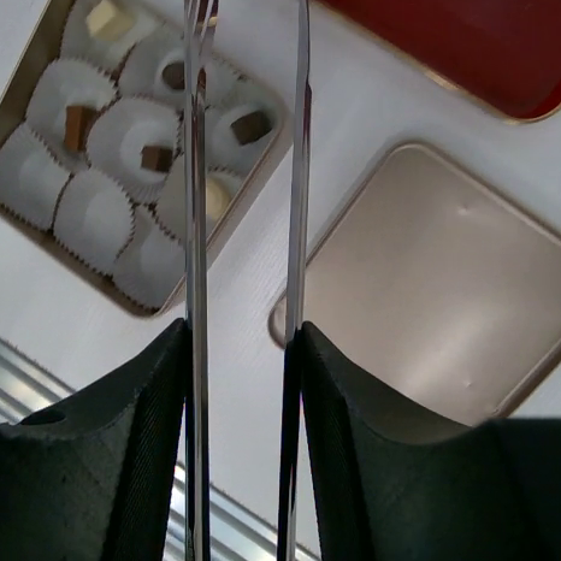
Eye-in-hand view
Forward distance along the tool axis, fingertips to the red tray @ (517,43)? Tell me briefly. About 23.6 centimeters, forward only.
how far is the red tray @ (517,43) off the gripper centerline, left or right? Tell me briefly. Probably 17.9 centimeters to the right.
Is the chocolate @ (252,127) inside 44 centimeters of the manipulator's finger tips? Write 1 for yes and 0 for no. 1
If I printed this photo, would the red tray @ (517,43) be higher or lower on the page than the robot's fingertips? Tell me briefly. In the photo, the red tray @ (517,43) appears higher than the robot's fingertips.
